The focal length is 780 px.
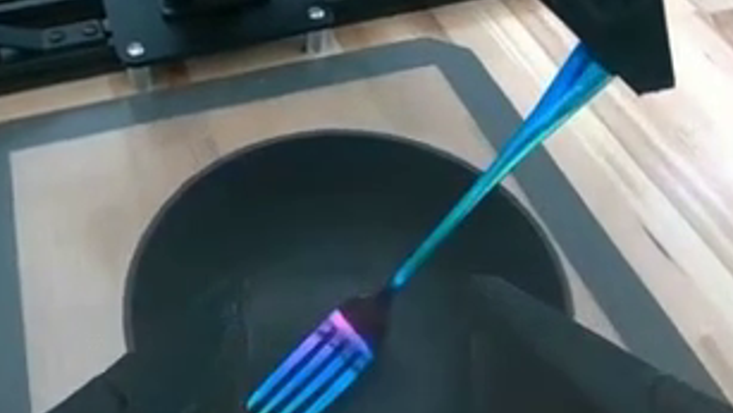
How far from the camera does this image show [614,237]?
0.385m

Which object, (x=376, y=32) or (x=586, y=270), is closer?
(x=586, y=270)

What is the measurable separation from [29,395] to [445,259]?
0.178 metres

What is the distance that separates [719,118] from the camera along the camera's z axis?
446 millimetres

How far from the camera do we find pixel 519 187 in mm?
402

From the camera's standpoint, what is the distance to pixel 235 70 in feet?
1.467

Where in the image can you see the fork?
(495, 173)

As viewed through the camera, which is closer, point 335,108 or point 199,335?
point 199,335

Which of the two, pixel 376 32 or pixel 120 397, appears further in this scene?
pixel 376 32

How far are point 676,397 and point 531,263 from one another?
212 millimetres

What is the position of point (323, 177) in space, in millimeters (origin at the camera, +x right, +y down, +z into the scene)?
(-18, -12, 315)

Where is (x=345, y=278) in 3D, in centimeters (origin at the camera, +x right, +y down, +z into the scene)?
(-1.0, 3.0, 32.8)

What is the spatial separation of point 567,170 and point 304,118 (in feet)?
0.464

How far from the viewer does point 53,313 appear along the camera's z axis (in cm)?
33.3

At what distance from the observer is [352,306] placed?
0.309 metres

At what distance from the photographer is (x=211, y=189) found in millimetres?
293

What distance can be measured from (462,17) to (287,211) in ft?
0.768

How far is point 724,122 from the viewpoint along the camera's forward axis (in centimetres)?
44.3

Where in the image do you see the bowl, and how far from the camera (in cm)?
(201, 259), 29.5 cm
